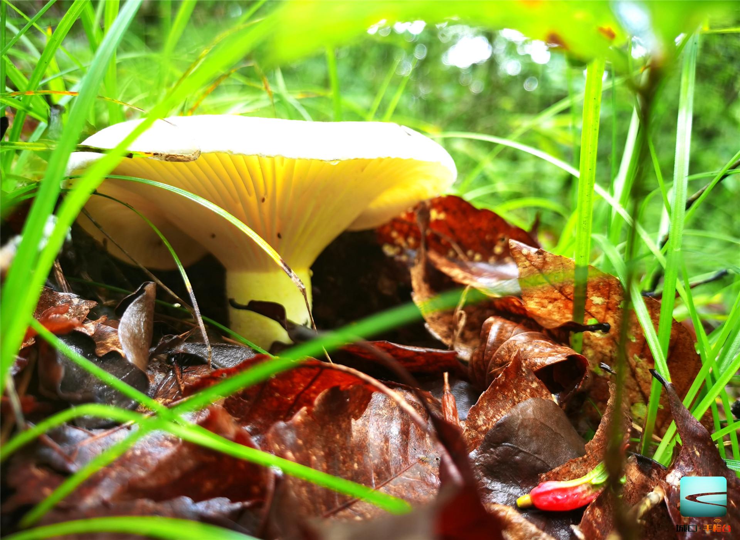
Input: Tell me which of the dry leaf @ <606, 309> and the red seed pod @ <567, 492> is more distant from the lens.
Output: The dry leaf.
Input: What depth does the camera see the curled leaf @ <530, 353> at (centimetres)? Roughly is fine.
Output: About 13 centimetres.
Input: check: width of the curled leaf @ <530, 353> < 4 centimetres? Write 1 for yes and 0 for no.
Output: 1
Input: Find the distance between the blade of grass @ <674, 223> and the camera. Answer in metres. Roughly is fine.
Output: About 0.11 metres.
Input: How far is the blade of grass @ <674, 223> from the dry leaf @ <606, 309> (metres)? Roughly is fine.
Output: About 0.03 metres.
